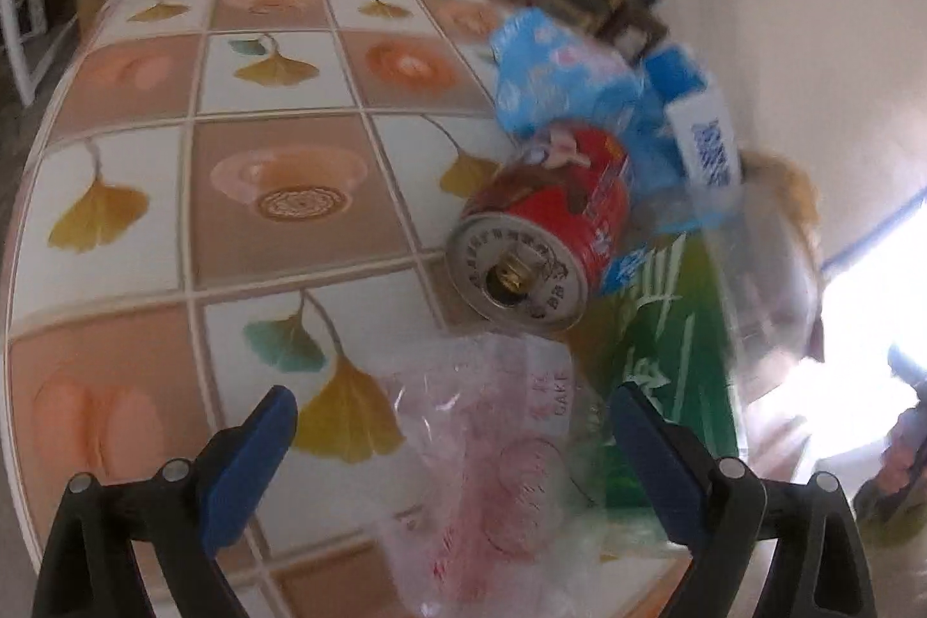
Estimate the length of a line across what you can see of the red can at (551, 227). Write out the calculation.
Actual size ≈ 6.0 cm
Endpoints: (479, 192), (611, 256)
Size in pixels = sqrt((611 - 479)^2 + (256 - 192)^2) = 147 px
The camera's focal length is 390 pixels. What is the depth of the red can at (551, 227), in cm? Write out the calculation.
Distance = focal length * actual size / size in pixels = 390 * 6.0 / 147 = 15.9 cm
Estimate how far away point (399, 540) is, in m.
0.127
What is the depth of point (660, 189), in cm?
19.3
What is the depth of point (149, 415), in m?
0.108
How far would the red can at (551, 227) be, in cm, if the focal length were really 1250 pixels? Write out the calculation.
Distance = focal length * actual size / size in pixels = 1250 * 6.0 / 147 = 51.0 cm
